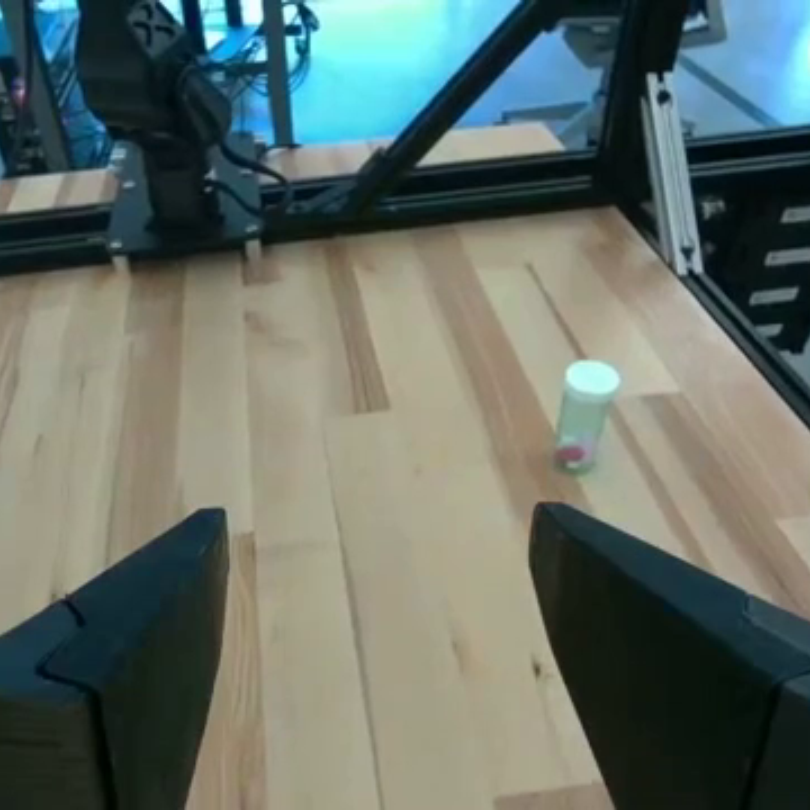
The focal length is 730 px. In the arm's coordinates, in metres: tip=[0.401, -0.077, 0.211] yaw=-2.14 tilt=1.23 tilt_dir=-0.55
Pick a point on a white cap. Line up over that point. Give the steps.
White cap: at (590, 379)
Spot straight below the gripper: below the picture
Offset right in the picture ≈ 0.123 m
Offset up in the picture ≈ 0.223 m
Picture right, in the arm's axes = (cos(yaw), sin(yaw)) = (cos(-2.14), sin(-2.14)) = (-0.539, -0.842)
Picture up, in the arm's axes = (-sin(yaw), cos(yaw)) = (0.842, -0.539)
Move = offset right · picture right + offset up · picture up = 0.123 · (-0.539, -0.842) + 0.223 · (0.842, -0.539) = (0.121, -0.224) m
New position = tip + move = (0.401, -0.077) + (0.121, -0.224) = (0.522, -0.301) m
Distance to move = √(0.121² + (-0.224)²) = 0.255 m
Lined up already (within 0.02 m)? 0.255 ≥ 0.02, so no
